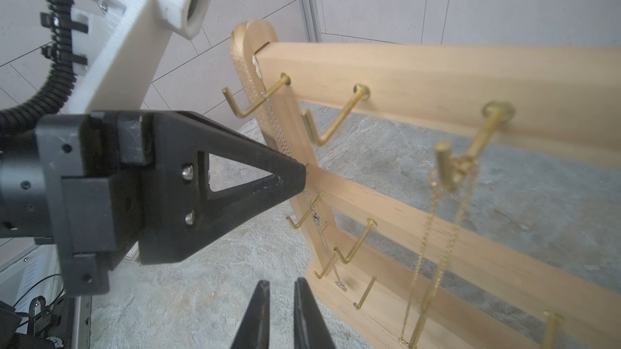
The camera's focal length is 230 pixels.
Is the gold hook at 360,89 located at the right of the gripper, in this picture? -> yes
Robot self-check: advance 5.7 centimetres in gripper direction; still short of the gold hook at 360,89? -> no
How far vertically does the gold hook at 360,89 sit from the gripper's forward line, in the gripper's own frame? Answer in a sentence. -> That's 7.0 centimetres up, gripper frame.
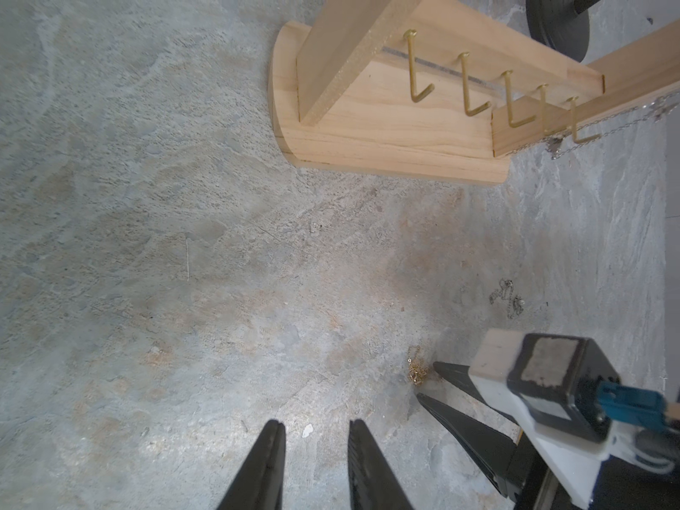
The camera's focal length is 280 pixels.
Is the gold hook at 412,32 located at the right of the gripper, in this picture? -> yes
Robot self-check: advance 8 centimetres in gripper direction; still short of the gold hook at 412,32? -> yes
How far vertically does the gold hook at 412,32 sit from the gripper's forward line, in the gripper's own frame? Answer in a sentence. -> That's 12.1 centimetres up, gripper frame.
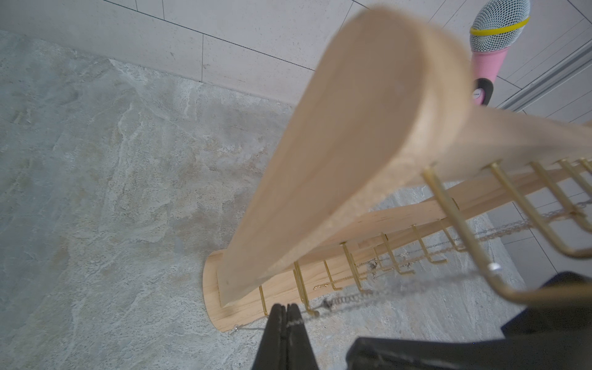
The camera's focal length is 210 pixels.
Is the pink microphone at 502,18 located at the right of the gripper, in this picture? -> yes
Robot self-check: advance 50 centimetres in gripper direction; still short of the pink microphone? -> no
How far vertically does the pink microphone sit from the gripper's forward line, in the gripper's own frame? Answer in a sentence. -> That's 14.7 centimetres up, gripper frame.
